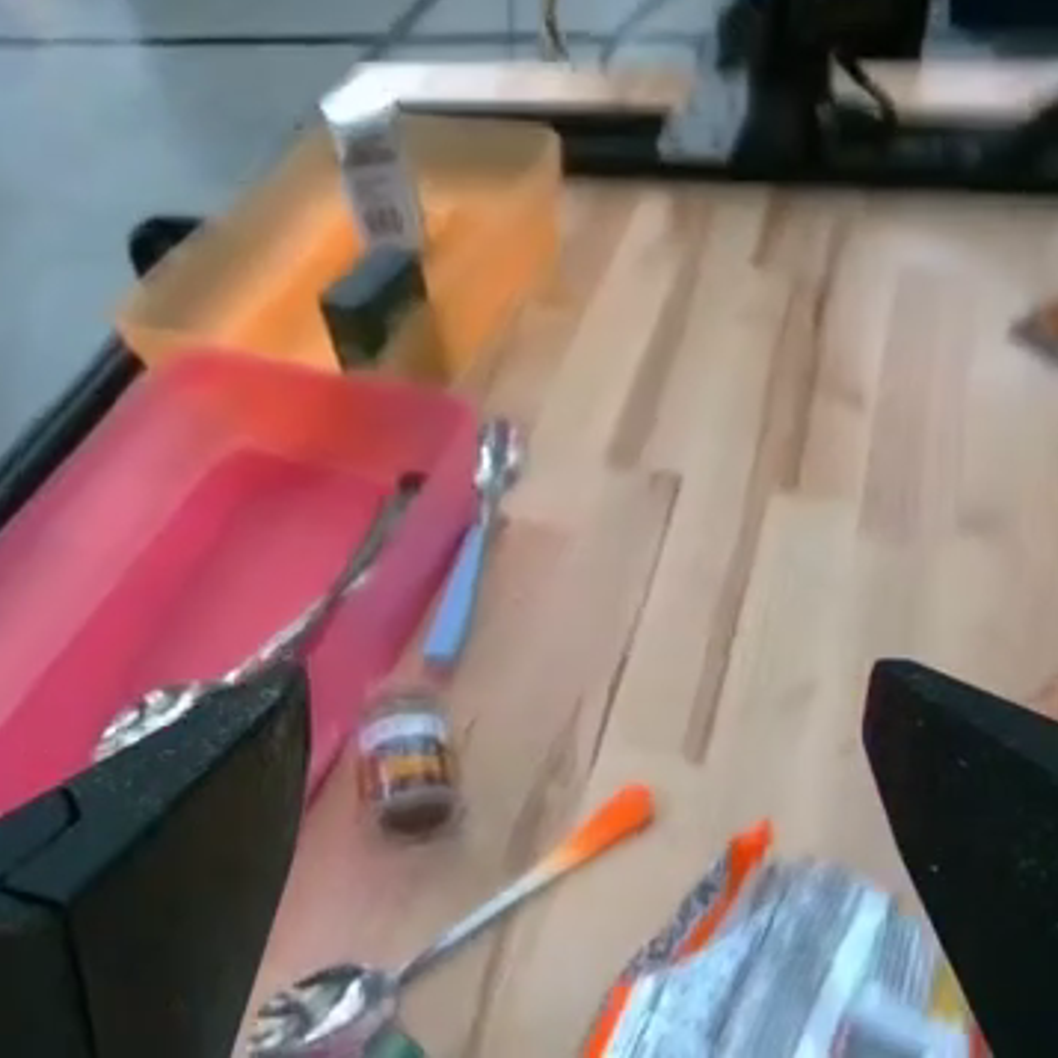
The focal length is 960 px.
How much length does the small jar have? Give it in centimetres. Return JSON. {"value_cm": 6.0}
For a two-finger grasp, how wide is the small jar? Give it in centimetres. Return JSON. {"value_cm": 3.6}
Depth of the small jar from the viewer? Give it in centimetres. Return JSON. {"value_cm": 36.6}
